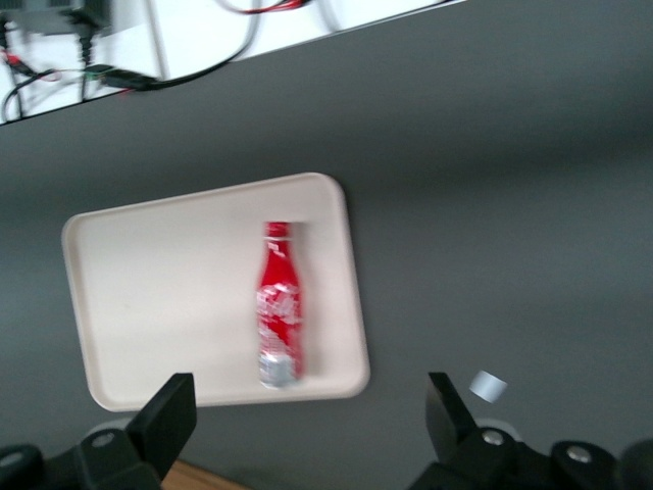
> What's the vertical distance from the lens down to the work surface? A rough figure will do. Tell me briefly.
It's 47 cm up.
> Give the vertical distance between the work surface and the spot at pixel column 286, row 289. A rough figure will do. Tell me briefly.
Its height is 2 cm.
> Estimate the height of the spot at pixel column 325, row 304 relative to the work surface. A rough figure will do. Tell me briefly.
It's 0 cm up.
